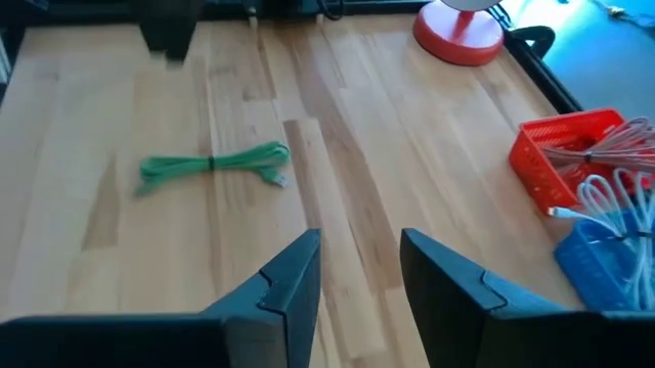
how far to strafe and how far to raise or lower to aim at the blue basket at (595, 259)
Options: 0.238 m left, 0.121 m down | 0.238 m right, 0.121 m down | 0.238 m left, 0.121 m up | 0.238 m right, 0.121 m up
0.238 m right, 0.121 m down
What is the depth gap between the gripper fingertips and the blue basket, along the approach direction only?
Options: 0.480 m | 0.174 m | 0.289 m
0.174 m
